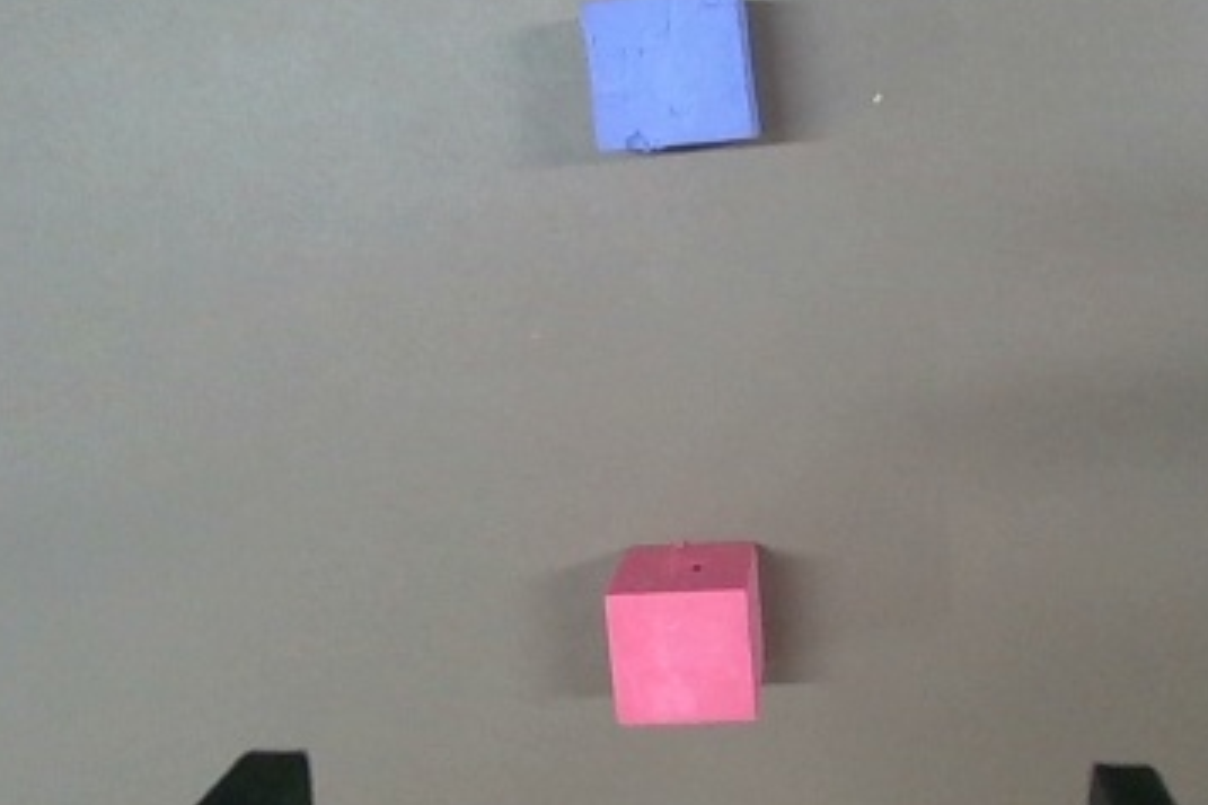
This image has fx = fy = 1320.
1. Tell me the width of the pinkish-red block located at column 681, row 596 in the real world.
Approximately 2.5 inches
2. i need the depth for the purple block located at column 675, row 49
Approximately 20.0 inches
